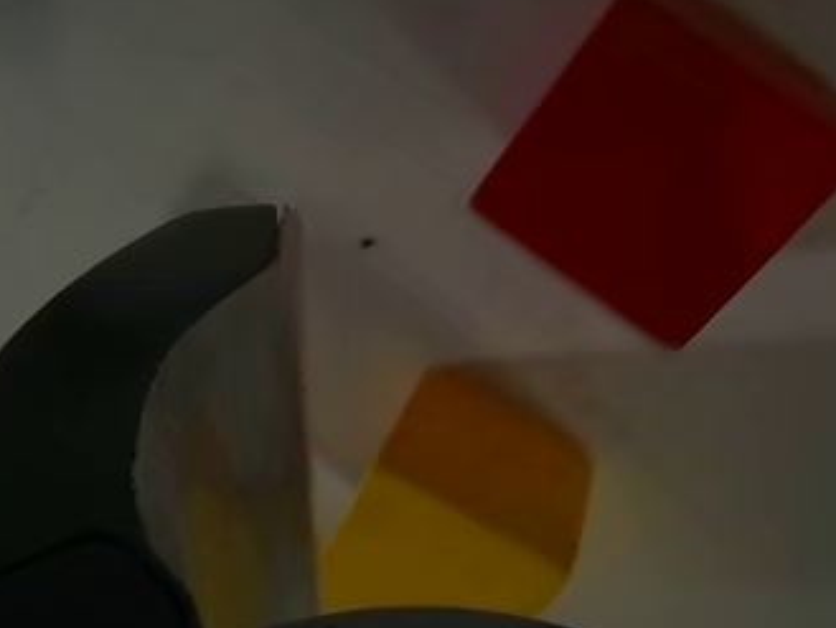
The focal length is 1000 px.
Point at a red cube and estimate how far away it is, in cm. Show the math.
Location: (669, 158)
Edge pixels: (558, 79), (785, 243)
Size in pixels = √((785 - 558)² + (243 - 79)²) = 280 px
Real size ≈ 3.9 cm
Distance = focal length × real size / size in pixels = 1000 × 3.9 / 280 = 13.9 cm
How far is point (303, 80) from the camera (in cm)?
19.6
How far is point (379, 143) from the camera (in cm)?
19.5
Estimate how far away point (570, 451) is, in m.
0.204
